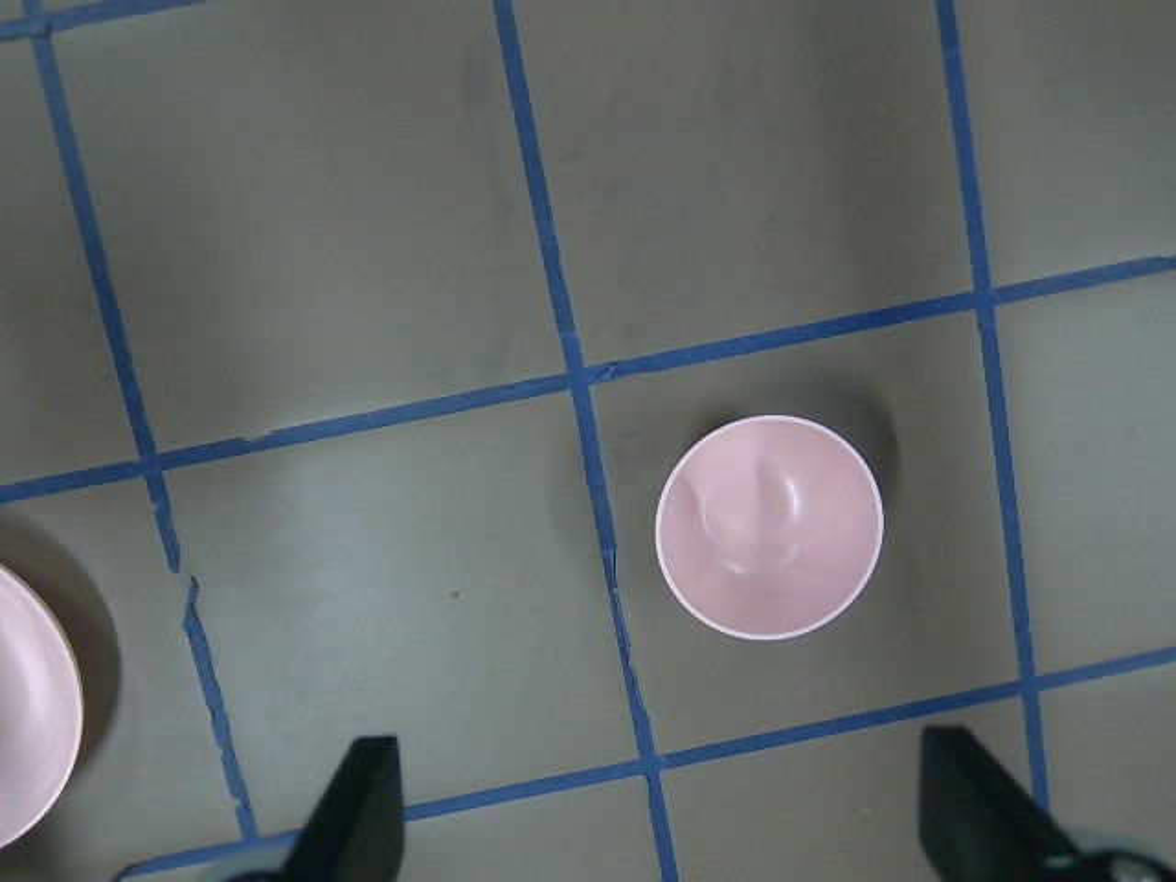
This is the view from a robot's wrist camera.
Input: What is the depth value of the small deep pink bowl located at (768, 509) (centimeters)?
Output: 49 centimeters
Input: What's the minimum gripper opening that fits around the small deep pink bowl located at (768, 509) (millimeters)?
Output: 117 millimeters
